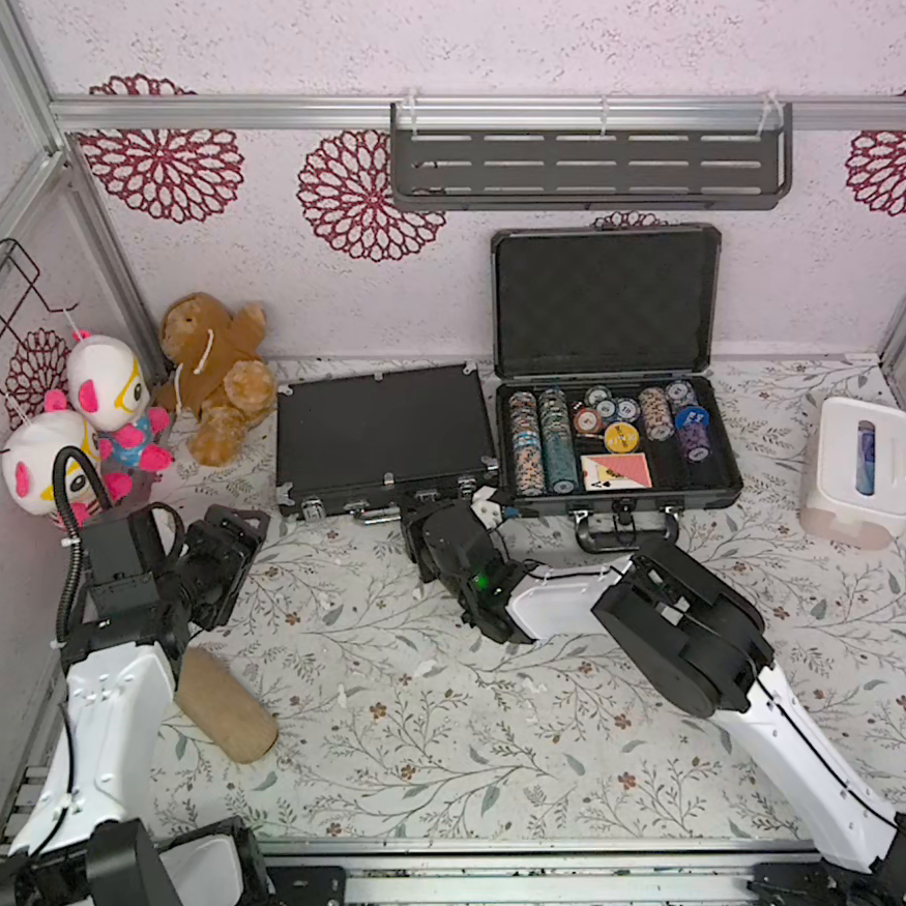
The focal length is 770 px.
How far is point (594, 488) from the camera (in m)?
1.06
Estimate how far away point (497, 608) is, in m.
0.80
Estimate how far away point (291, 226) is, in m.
1.09
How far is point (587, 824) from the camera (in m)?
0.81
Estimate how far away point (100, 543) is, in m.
0.64
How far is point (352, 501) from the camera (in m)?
1.03
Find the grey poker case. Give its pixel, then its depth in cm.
(612, 416), 113.7 cm
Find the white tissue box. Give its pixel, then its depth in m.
(868, 489), 0.988 m
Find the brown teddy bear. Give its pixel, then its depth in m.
(222, 381), 1.012 m
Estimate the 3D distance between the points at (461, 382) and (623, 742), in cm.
54.2
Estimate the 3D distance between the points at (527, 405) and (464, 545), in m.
0.35
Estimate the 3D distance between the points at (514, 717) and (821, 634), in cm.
39.3
